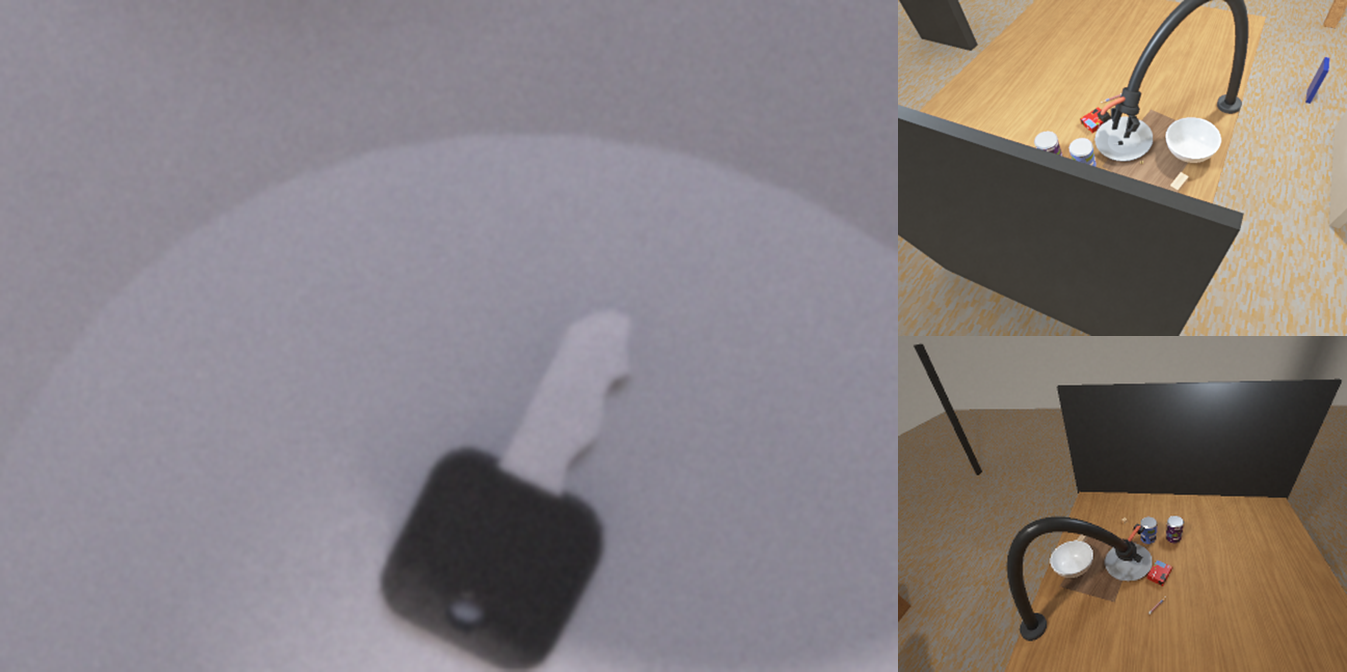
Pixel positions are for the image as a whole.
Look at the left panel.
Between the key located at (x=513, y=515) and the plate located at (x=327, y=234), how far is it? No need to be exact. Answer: 3 cm
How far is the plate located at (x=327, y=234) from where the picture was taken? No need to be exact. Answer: 14 cm
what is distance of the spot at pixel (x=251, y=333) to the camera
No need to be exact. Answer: 15 cm
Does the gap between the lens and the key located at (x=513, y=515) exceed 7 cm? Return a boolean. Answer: true
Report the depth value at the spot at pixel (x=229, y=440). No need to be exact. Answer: 15 cm
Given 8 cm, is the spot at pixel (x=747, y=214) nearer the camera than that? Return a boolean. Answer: false
